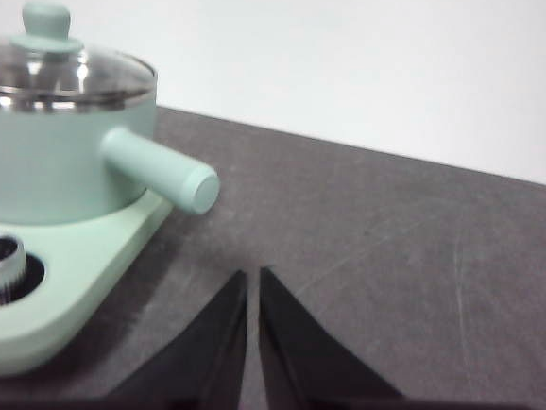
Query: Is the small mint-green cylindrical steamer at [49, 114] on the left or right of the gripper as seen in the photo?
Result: left
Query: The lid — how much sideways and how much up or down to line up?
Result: 134 mm left, 40 mm up
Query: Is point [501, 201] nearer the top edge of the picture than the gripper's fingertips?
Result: yes
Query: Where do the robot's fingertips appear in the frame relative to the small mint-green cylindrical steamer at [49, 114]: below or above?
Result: below
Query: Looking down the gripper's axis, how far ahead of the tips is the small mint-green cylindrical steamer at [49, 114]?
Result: 152 mm
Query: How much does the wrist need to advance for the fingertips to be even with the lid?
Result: 175 mm
